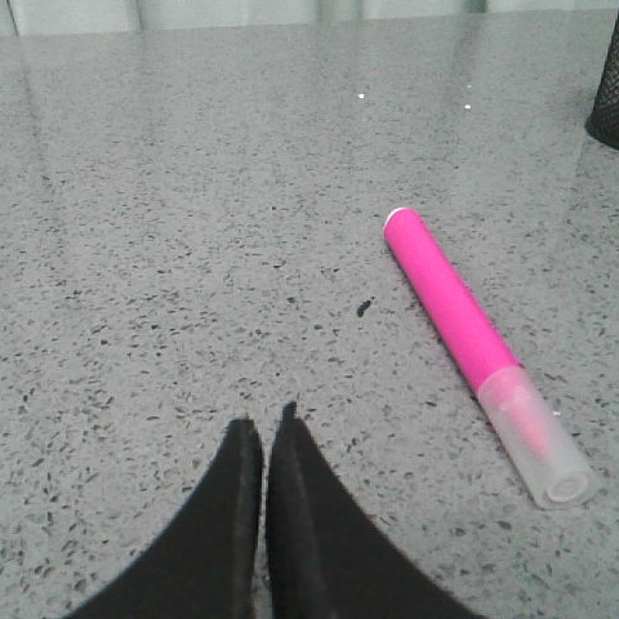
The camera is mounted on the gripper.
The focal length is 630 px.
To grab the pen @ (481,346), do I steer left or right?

Right.

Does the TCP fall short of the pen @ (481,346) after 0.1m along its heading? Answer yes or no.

No.

